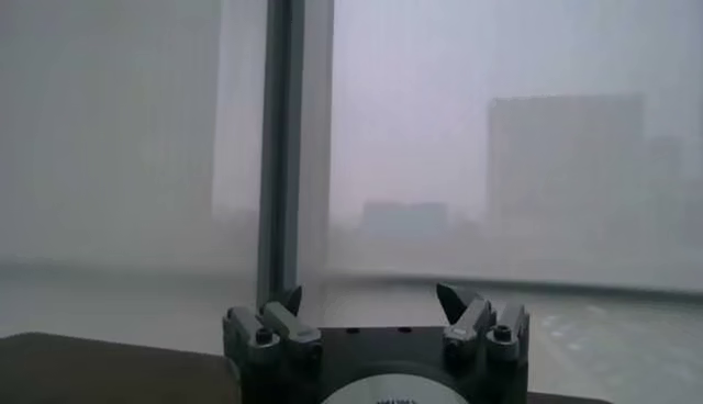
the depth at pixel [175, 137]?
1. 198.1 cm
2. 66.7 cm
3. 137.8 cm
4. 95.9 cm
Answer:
4
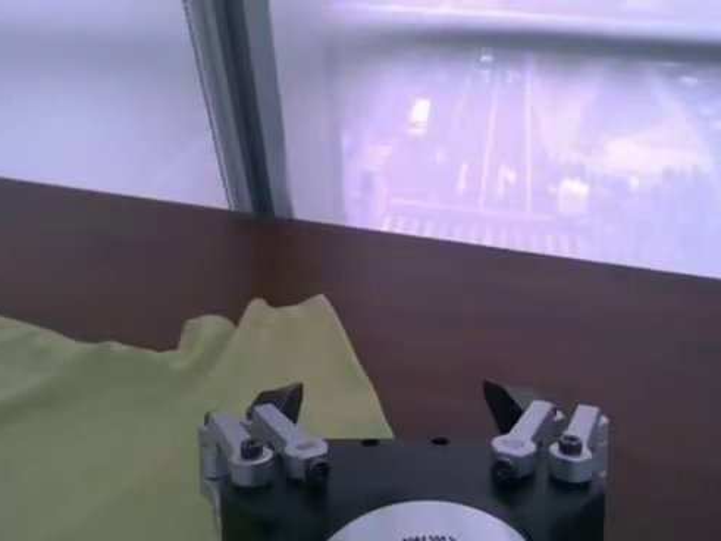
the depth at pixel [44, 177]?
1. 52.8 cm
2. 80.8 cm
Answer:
2
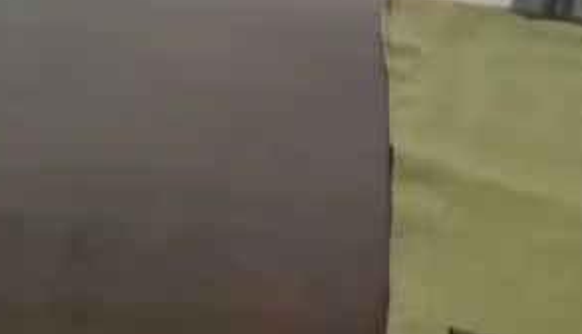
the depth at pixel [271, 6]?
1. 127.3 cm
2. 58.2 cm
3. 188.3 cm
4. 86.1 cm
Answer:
2
